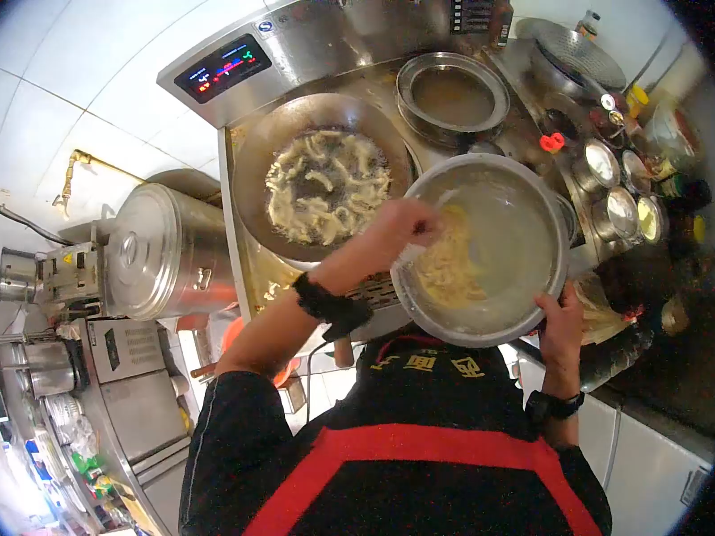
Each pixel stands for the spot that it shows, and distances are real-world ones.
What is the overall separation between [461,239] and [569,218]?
356mm

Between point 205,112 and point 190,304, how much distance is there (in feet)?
2.395

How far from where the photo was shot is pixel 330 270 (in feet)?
1.047

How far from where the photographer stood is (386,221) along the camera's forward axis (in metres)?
0.309

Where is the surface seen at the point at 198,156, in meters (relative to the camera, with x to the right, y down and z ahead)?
(-0.701, -0.501, 1.001)

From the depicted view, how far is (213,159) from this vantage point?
102.5cm

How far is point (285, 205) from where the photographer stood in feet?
2.032

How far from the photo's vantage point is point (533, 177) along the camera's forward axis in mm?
341

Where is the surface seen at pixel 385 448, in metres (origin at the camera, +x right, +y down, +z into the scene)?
(0.027, 0.158, 0.203)

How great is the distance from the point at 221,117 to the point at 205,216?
0.353m

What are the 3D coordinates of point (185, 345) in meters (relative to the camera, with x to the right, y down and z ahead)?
(-1.063, 0.485, 1.419)

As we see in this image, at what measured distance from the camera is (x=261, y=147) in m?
0.655

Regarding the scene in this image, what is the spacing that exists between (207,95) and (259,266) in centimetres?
53.0

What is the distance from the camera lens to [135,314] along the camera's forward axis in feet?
2.641

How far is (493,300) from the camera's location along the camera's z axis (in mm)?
445

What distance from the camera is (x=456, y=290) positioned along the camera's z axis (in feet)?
1.570
